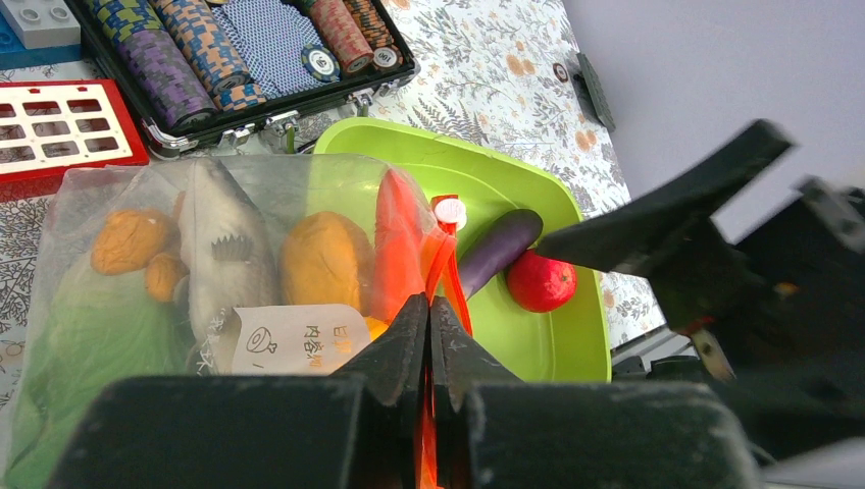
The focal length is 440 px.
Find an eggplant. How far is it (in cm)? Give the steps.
Pixel: (494, 252)
Edge pixels: (482, 235), (509, 264)
Size in the image = √((509 - 482)² + (264 - 235)²) = 40 px
Physical size ≈ 4.5 cm
Distance from the camera = focal length × physical size / size in the image = 440 × 4.5 / 40 = 49.5 cm
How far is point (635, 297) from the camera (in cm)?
73.3
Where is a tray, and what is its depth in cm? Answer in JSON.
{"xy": [551, 346], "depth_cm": 55.5}
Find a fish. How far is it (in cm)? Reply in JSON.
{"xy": [226, 255], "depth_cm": 19.5}
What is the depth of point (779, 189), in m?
0.69
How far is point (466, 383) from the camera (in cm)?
7.6
